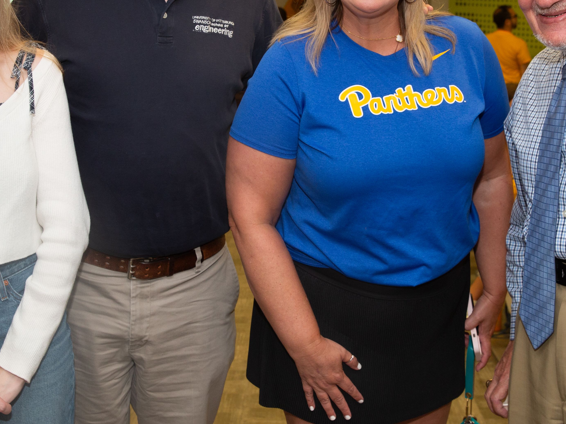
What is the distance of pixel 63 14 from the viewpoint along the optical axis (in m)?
1.89

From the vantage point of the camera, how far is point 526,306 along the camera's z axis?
5.49 ft

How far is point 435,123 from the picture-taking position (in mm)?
1639

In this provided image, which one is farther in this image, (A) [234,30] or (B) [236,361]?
(B) [236,361]

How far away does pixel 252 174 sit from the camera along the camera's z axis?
1.66 meters

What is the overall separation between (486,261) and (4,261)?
1.08 m

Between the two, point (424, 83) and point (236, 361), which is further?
point (236, 361)

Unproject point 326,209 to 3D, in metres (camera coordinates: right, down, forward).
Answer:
(0.09, -0.01, 1.68)

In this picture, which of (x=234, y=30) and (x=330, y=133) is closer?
(x=330, y=133)

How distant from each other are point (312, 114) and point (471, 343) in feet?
2.52

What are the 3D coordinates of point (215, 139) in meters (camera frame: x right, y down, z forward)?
(-0.16, -0.18, 1.93)

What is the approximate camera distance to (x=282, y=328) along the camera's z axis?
1714 millimetres

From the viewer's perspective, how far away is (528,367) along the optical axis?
1723mm

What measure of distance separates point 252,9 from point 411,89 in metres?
0.59

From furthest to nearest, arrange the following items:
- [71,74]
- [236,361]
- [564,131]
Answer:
[236,361] > [71,74] > [564,131]

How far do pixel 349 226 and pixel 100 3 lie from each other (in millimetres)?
816

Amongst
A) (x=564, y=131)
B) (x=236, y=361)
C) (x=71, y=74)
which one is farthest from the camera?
(x=236, y=361)

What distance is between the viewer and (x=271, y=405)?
1840mm

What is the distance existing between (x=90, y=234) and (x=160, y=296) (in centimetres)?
23

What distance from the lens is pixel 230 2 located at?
2006 millimetres

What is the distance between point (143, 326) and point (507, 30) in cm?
669

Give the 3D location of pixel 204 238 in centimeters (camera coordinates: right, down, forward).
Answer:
(-19, 6, 199)

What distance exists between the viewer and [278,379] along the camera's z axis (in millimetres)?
1830
